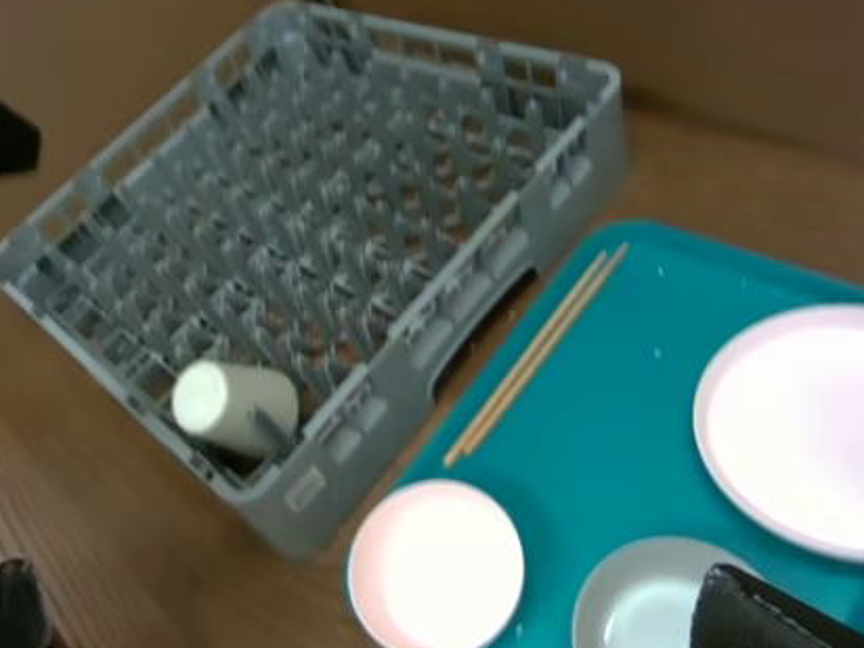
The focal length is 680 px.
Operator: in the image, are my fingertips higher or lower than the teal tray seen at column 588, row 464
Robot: lower
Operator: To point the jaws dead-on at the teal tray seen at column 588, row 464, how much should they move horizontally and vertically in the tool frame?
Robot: right 16 cm, then down 22 cm
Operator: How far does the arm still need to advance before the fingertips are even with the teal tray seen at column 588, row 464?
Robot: 36 cm
